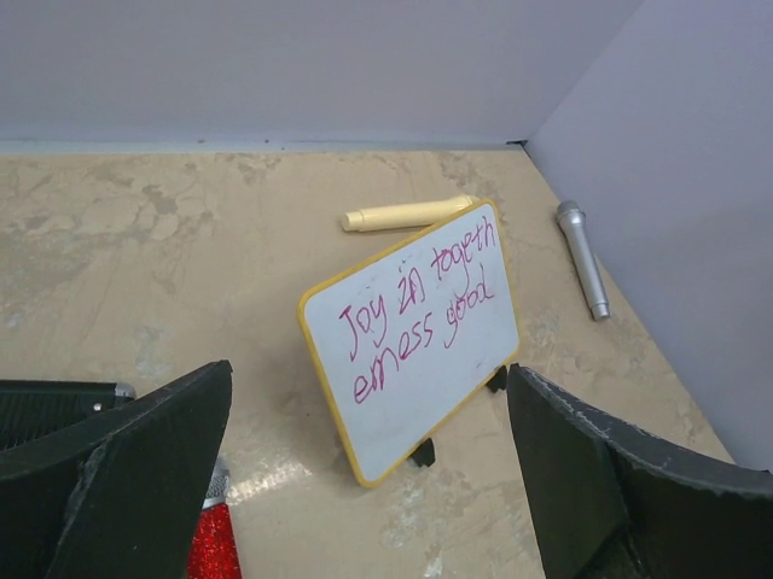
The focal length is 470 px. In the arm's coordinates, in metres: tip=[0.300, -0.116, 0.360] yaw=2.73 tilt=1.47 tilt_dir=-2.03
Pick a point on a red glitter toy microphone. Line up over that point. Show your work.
Red glitter toy microphone: pixel (213, 560)
Where the gripper would land: (233, 533)
Error right in the image ≈ -0.016 m
Error up in the image ≈ -0.024 m
Image right, in the arm's axes = (cos(yaw), sin(yaw)) = (cos(2.73), sin(2.73)) = (-0.916, 0.400)
Image up, in the arm's axes = (-sin(yaw), cos(yaw)) = (-0.400, -0.916)
Move = error right × image right + error up × image up = -0.016 × (-0.916, 0.400) + (-0.024) × (-0.400, -0.916) = (0.024, 0.016) m
Target = tip + move = (0.300, -0.116) + (0.024, 0.016) = (0.324, -0.100) m
Length of the move = √(0.024² + 0.016²) = 0.029 m
Lined up before the move (within 0.02 m)? 0.029 ≥ 0.02, so no
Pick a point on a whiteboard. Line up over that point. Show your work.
Whiteboard: pixel (408, 331)
Where the gripper would land: (233, 533)
Error right in the image ≈ 0.129 m
Error up in the image ≈ 0.181 m
Image right, in the arm's axes = (cos(yaw), sin(yaw)) = (cos(2.73), sin(2.73)) = (-0.916, 0.400)
Image up, in the arm's axes = (-sin(yaw), cos(yaw)) = (-0.400, -0.916)
Move = error right × image right + error up × image up = 0.129 × (-0.916, 0.400) + 0.181 × (-0.400, -0.916) = (-0.191, -0.114) m
Target = tip + move = (0.300, -0.116) + (-0.191, -0.114) = (0.109, -0.230) m
Length of the move = √((-0.191)² + (-0.114)²) = 0.222 m
Lined up before the move (within 0.02 m)? 0.222 ≥ 0.02, so no
